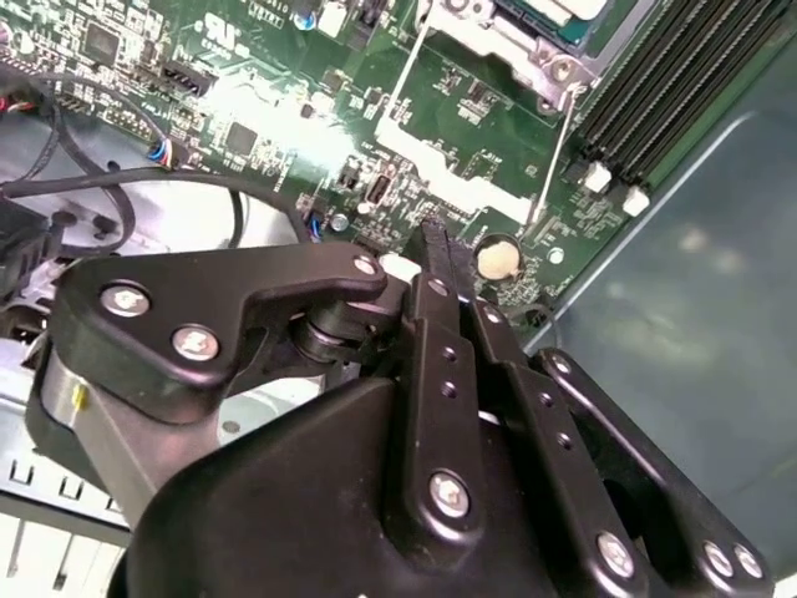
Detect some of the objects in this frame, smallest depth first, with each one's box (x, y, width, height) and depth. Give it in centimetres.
black cable: [27, 72, 141, 69]; 18.9 cm
black cable: [19, 93, 45, 88]; 19.1 cm
green circuit board: [0, 0, 629, 306]; 19.2 cm
black cable: [1, 167, 309, 75]; 19.8 cm
black cable: [60, 120, 77, 139]; 20.4 cm
black cable: [228, 189, 17, 60]; 22.9 cm
black cable: [504, 303, 59, 46]; 24.4 cm

